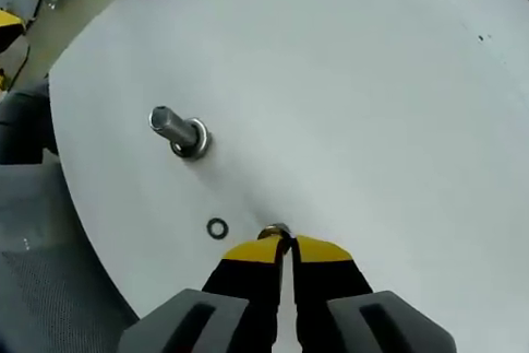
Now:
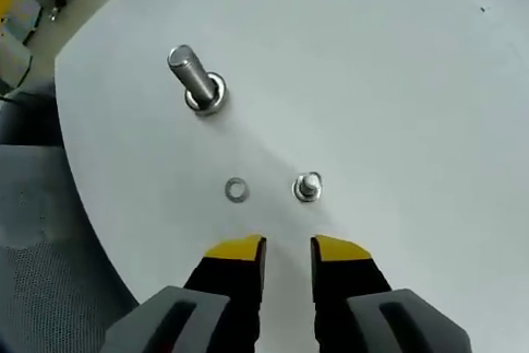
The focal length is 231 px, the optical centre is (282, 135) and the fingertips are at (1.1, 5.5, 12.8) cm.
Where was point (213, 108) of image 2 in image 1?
[197, 153]
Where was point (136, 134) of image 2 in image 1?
[127, 169]
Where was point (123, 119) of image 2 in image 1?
[114, 152]
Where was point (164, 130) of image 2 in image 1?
[152, 168]
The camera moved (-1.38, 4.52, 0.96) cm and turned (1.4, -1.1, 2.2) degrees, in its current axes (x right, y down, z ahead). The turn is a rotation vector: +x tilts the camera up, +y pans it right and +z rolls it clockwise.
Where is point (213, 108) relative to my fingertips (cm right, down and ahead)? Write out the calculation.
Match in image 1: (197, 153)
Lens distortion: small
Without the rotation = (197, 153) rotated by (-1.4, 1.1, -2.2) degrees = (203, 162)
Disparity in y = 162 − 108 = 54 px
Pixels from centre = 162 − 135 = 27 px
Depth = (focal length × move down − pixels from centre × move ahead) / disparity = (231 × 4.52 − 27 × 0.96) / 54 = (1044.12 − 25.92) / 54 = 1018.2 / 54 = 18.9 cm
Right of the camera ≈ -5.9 cm
Down from the camera ≈ -2.3 cm
From the fingertips = (right, down, depth) − fingertips = (-5.9, -2.3, 18.9) − (1.1, 5.5, 12.8) = (-7.0, -7.8, 6.1) cm
Between the fingers? no
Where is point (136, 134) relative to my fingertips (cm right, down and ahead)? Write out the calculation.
Match in image 1: (127, 169)
Lens distortion: too large to triangulate
Estimated depth ≈ 19.0 cm
Right of the camera ≈ -14.0 cm
Down from the camera ≈ -0.1 cm
From the fingertips = (right, down, depth) − fingertips = (-14.0, -0.1, 19.0) − (1.1, 5.5, 12.8) = (-15.1, -5.6, 6.2) cm
Between the fingers? no
